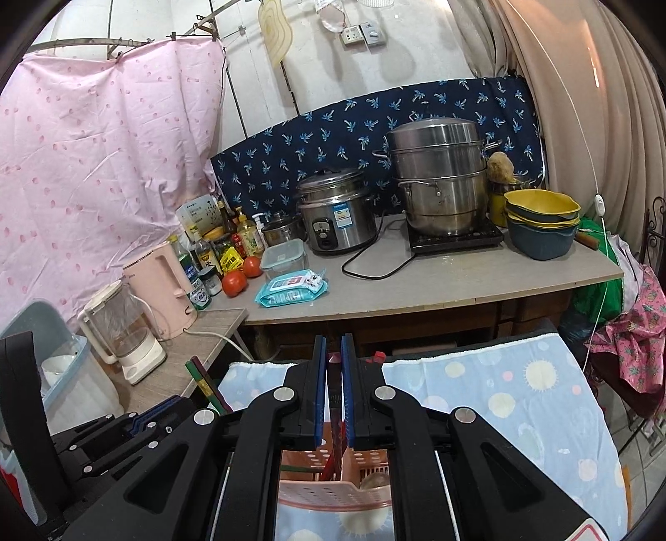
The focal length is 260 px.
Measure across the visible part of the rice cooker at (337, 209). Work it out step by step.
Actual size ≈ 23.4 cm
Edges: (303, 218), (371, 201)
Size in the image = √((371 − 303)² + (218 − 201)²) = 70 px
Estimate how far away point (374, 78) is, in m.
0.838
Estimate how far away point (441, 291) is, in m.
0.546
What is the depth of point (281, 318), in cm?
62.7
